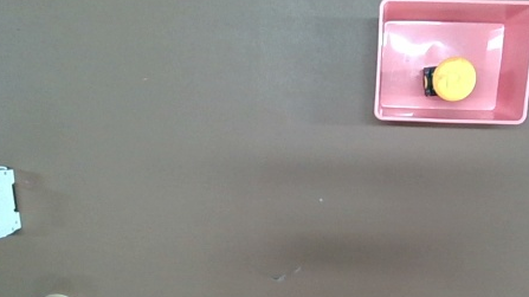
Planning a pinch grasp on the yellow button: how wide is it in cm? roughly 3.9 cm
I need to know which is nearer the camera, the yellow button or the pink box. the yellow button
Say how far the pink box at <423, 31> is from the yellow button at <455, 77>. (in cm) roughly 9.7 cm
